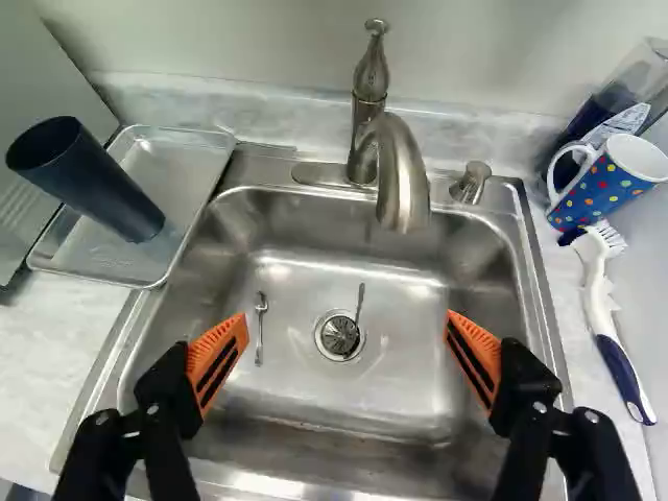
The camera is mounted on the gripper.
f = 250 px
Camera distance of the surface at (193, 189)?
452 millimeters
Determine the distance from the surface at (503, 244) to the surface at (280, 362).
486 millimeters
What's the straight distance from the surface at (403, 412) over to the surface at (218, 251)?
473 millimeters
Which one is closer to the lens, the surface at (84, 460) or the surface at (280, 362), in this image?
the surface at (84, 460)
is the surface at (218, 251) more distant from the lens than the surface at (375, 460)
yes
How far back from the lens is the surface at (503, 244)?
429 millimeters
